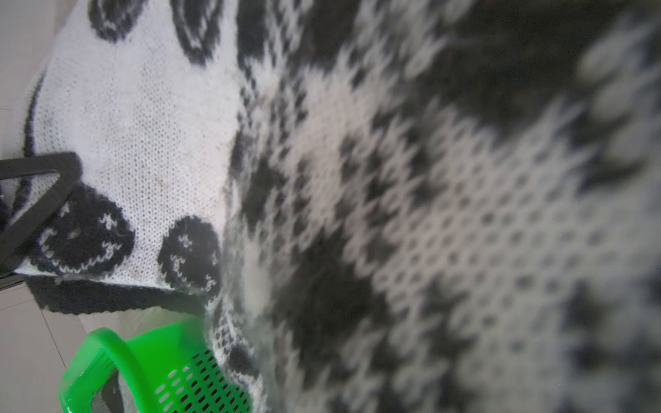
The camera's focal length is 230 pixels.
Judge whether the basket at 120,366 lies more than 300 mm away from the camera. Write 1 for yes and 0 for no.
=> 0
